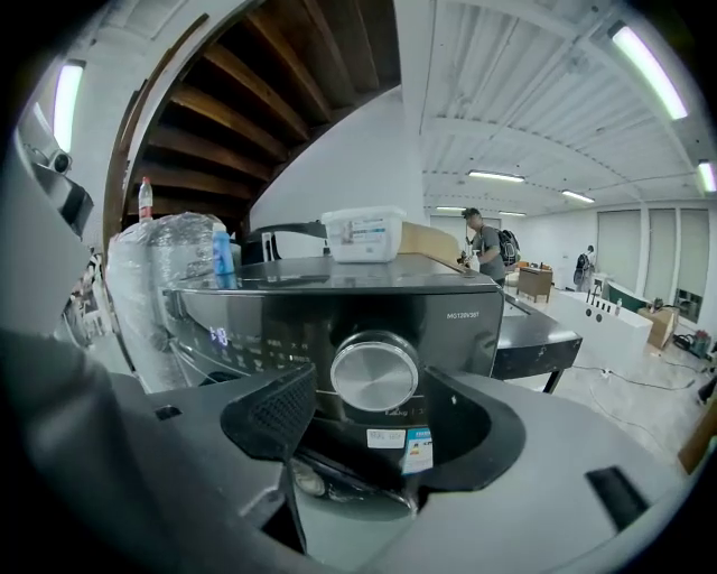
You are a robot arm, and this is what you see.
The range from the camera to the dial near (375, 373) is 11.1 cm.
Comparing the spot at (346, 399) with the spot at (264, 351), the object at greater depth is the spot at (264, 351).
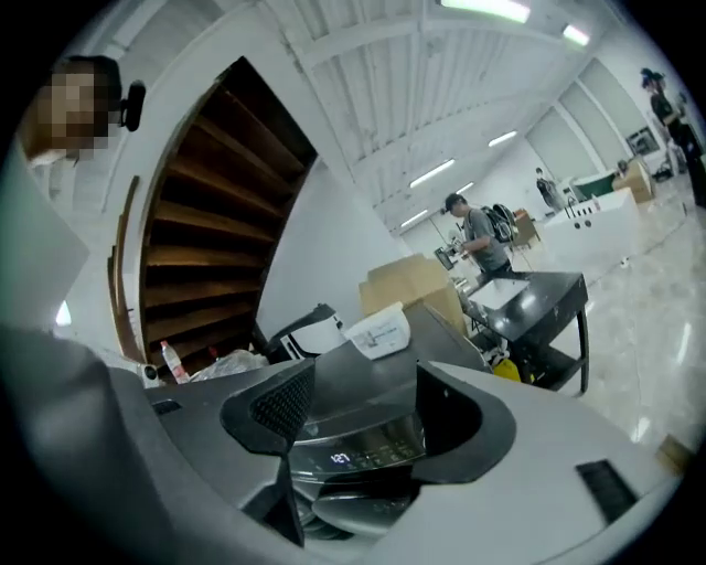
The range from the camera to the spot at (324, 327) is 125.3 cm.
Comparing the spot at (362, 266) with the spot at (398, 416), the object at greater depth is the spot at (362, 266).
